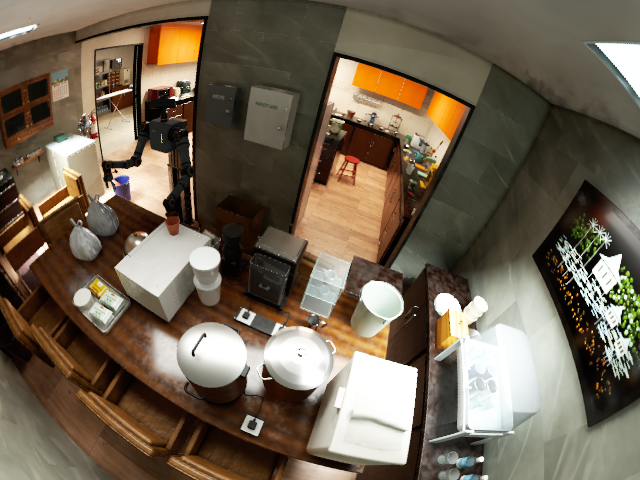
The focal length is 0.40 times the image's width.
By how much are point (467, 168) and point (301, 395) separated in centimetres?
190.7

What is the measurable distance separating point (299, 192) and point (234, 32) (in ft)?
5.15

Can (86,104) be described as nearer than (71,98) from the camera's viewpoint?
No

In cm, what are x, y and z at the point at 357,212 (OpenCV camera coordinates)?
(58.2, -42.7, 388.5)

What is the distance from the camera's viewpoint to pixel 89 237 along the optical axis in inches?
46.11

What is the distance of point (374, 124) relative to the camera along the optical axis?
5381 mm

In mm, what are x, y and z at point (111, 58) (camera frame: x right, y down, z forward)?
(-6495, -5654, 4464)

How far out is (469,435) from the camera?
0.73m

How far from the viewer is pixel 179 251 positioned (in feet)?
4.00

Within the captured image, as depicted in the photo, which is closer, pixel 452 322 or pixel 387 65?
pixel 452 322

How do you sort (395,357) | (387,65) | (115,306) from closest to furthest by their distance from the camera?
(115,306) < (387,65) < (395,357)

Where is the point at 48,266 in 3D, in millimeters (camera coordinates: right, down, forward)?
(-1920, 187, 1036)

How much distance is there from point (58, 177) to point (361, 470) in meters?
4.67

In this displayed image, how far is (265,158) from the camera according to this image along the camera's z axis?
215.7 cm

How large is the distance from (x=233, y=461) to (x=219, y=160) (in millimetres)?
2452

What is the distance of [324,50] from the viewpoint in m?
1.49

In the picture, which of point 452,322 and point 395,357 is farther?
point 395,357

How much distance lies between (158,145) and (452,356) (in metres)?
2.60

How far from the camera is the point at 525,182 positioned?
1.44 meters

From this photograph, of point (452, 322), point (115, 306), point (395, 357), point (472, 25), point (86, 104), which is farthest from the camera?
point (86, 104)

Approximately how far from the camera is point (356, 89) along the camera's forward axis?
515.4cm

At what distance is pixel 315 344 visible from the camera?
38.91 inches

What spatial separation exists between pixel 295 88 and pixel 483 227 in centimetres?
197.7
